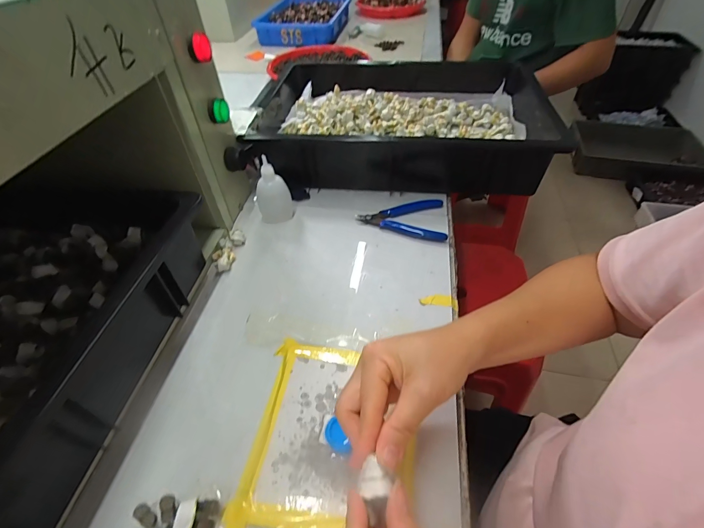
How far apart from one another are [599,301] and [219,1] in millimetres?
1203

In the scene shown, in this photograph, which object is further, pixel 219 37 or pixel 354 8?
pixel 354 8

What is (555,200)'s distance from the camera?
62.32 inches

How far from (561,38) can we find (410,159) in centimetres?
78.5

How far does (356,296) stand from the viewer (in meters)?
0.395

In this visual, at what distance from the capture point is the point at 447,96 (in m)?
0.661

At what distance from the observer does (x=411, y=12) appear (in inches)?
48.17

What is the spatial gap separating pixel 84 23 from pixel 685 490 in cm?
45.7

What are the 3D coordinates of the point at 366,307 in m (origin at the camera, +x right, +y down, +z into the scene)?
(0.016, 0.049, 0.385)

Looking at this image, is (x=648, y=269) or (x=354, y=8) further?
(x=354, y=8)

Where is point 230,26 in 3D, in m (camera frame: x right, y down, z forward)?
(-0.365, -0.716, 1.036)

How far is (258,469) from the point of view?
0.907 feet

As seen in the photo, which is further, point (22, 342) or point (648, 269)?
point (22, 342)

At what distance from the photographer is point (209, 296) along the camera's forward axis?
0.407 m

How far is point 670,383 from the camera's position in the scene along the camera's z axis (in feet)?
0.654

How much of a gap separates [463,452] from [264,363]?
0.196m

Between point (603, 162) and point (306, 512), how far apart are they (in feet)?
6.786

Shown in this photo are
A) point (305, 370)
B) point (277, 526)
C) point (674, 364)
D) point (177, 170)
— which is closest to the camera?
point (674, 364)

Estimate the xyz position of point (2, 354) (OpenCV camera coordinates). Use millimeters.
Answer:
(-311, 80, 305)

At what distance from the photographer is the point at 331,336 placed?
0.361m

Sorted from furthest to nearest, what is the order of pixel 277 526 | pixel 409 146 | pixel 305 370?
pixel 409 146 → pixel 305 370 → pixel 277 526

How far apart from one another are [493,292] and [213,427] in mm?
644

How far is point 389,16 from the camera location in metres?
1.190
